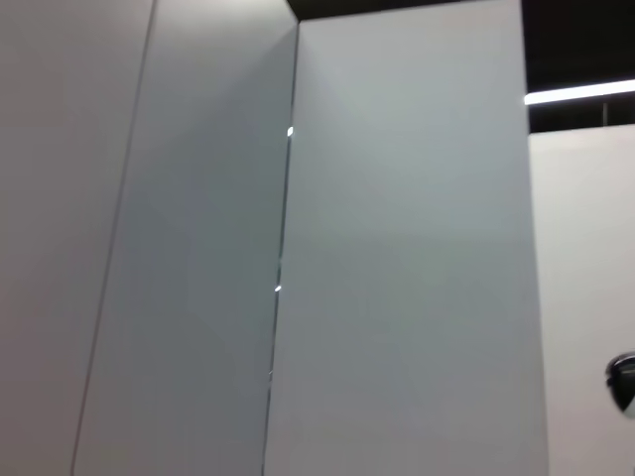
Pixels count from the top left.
[request] Order the spot at (364, 76) and the bright light strip at (580, 94) by distance to the camera: which is closest?
[reply] The spot at (364, 76) is closer.
[request] Depth order question: does the spot at (124, 265) come after the spot at (482, 210) going away from the camera? True or false?
[reply] False.
[request] How far is it from the bright light strip at (580, 94) over to the spot at (629, 397)?
[reply] I'd say 2.768 m.
[request] Depth of the spot at (606, 263) minus depth of the spot at (629, 397)?
[reply] Estimated 0.756 m.
[request] How far back from the lens is the spot at (68, 124)?
[reply] It's roughly 0.562 m from the lens.
[request] How far is the spot at (34, 297) from me, looking through this camera?
[reply] Maybe 0.513 m.
[request] The spot at (364, 76) to the spot at (124, 265), how far?
[reply] About 0.619 m.
